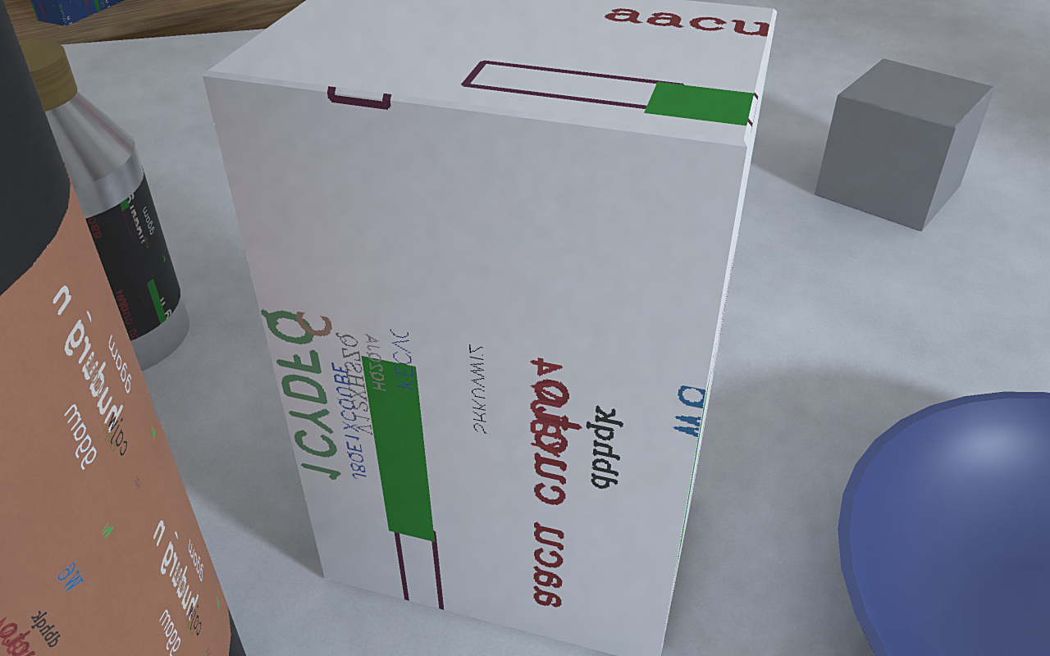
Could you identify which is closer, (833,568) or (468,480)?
(468,480)

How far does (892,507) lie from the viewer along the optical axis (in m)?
0.263

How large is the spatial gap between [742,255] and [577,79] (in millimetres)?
250

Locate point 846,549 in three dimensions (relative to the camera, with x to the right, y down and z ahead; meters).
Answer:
(0.084, 0.058, 0.234)

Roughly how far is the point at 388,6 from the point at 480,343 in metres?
0.075

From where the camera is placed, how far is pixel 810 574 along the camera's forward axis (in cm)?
26.6

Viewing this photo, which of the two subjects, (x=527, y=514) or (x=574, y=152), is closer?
(x=574, y=152)

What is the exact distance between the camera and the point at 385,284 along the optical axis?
0.606 ft

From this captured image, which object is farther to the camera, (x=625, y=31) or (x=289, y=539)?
(x=289, y=539)

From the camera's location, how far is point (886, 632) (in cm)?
23.1

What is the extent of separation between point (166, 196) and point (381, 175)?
0.309m

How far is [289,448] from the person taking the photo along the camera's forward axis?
1.004 feet

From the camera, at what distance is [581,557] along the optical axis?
0.729ft

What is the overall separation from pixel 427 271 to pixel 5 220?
0.260 ft

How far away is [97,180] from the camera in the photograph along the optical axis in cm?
29.2

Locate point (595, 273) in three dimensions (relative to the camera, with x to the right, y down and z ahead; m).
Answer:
(0.013, -0.010, 0.168)

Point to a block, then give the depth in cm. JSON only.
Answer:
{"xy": [901, 142], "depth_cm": 39.4}

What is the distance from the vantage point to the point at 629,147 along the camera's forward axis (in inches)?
5.89
